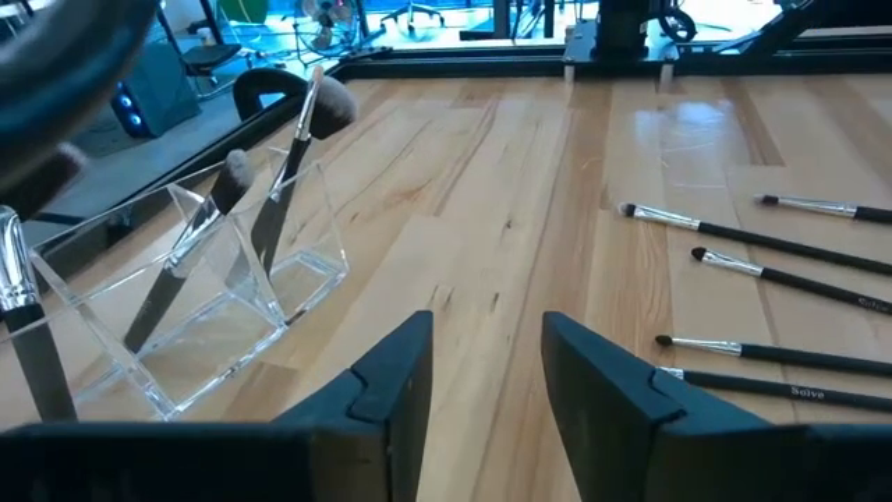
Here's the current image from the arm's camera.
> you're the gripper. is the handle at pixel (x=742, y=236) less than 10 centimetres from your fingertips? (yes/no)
No.
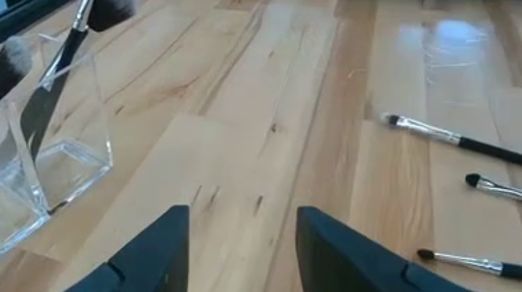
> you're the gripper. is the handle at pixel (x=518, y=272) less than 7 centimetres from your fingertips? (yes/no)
No.
